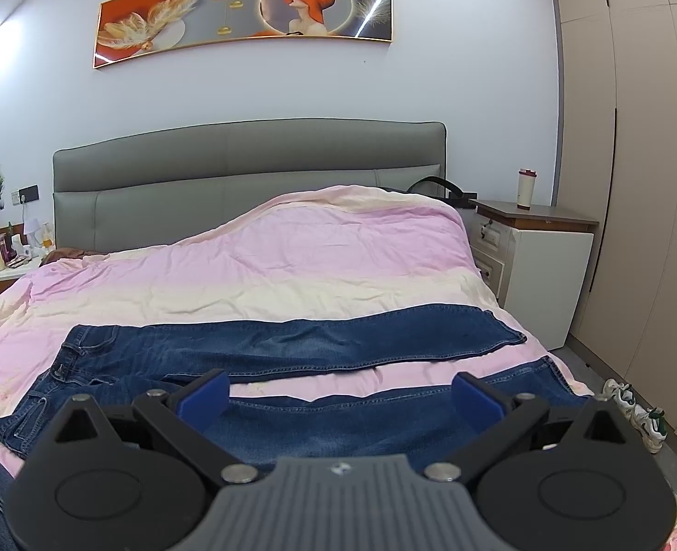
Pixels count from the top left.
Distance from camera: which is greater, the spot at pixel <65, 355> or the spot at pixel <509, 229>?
spot at pixel <509, 229>
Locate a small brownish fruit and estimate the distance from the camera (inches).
Small brownish fruit not found
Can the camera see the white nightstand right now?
Yes
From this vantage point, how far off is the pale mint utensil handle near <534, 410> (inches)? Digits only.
No pale mint utensil handle in this image
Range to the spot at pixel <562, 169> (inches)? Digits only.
64.7
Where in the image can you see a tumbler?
<527, 188>
